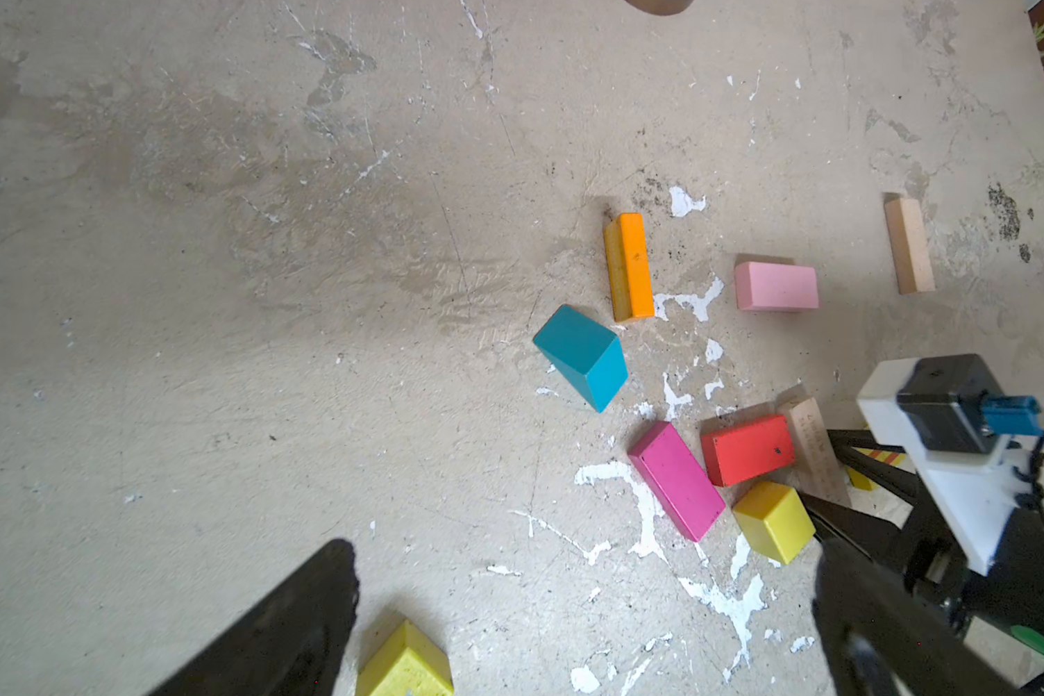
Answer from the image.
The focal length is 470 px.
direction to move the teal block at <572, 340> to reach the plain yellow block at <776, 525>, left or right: right
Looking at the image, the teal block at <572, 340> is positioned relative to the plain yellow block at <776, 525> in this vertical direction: up.
